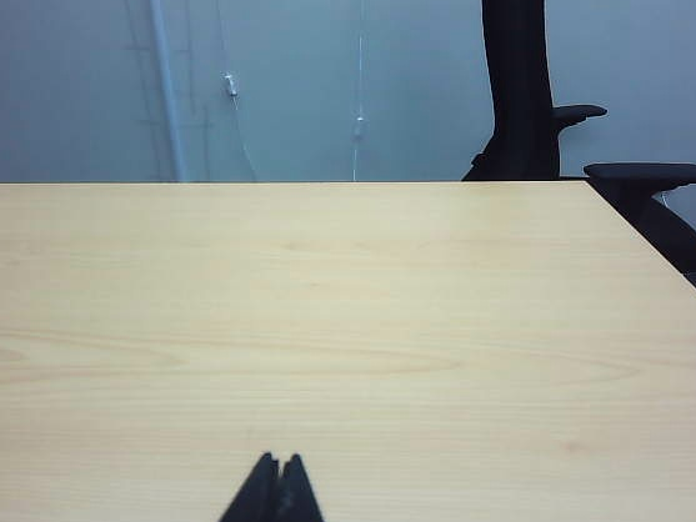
Could you estimate how far the spot at pixel (620, 280) is from the camera? No need to be exact. Use a full sentence.
Answer: The camera sees the spot at pixel (620, 280) at a depth of 0.5 m.
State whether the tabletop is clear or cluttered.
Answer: Clear
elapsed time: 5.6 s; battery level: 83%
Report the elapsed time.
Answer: 5.6 s
how far away is the chair seen at (530, 73) from the camera in this shot
No need to be exact. Use a full sentence.
Answer: The distance between the camera and the chair seen at (530, 73) comes out to 1.2 m.
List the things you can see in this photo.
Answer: A light wood table, an office chair, a pale wall with thin cords and a pipe, and the dark tips of a gripper are in view.
Estimate the distance that separates the chair seen at (530, 73) and the spot at pixel (160, 382). No need to be exact. Use a full sentence.
Answer: The distance of the chair seen at (530, 73) from the spot at pixel (160, 382) is about 1.1 m.
Depth to the spot at pixel (514, 84), please. No need to be exact. Use a full sentence.
Answer: From the viewpoint of this photo, the spot at pixel (514, 84) is 1.3 m away.
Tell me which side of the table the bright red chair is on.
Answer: The chair is black, not red, and it is at the right side of the table.
